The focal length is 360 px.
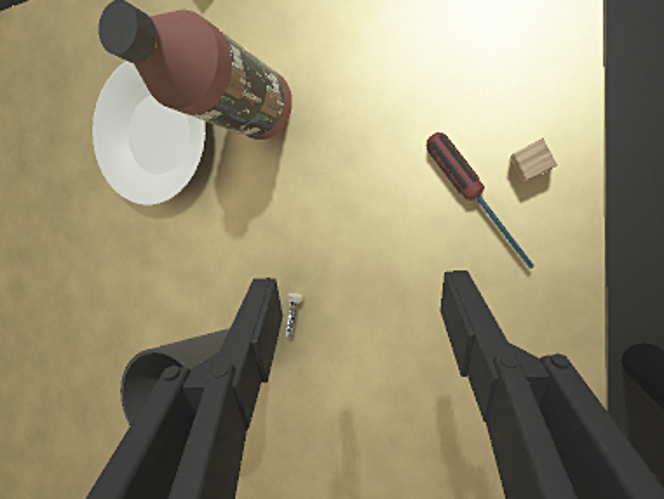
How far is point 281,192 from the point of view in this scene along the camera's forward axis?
351 mm

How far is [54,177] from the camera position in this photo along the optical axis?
0.467m

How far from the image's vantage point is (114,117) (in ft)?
1.336

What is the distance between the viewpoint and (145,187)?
1.304 ft

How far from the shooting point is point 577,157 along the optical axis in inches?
10.14

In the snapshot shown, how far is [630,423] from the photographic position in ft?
2.676

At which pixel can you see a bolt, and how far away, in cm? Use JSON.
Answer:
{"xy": [291, 311], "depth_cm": 34.7}

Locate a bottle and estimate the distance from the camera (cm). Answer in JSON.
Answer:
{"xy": [197, 68], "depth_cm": 23.9}

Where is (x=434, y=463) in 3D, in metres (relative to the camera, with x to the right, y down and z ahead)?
(0.091, 0.188, 0.316)

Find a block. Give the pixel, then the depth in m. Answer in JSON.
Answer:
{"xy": [532, 161], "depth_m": 0.250}

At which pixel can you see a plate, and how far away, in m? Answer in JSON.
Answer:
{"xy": [143, 140], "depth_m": 0.404}

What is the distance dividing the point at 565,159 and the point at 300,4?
0.868ft

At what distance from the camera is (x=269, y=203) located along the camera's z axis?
0.357 meters

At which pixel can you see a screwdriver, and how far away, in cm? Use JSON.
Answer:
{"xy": [466, 180], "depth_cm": 27.1}

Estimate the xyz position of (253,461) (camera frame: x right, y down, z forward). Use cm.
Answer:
(-8.2, 22.3, 38.9)

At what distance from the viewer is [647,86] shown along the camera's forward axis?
0.753 m

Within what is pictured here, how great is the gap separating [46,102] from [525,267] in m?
0.571
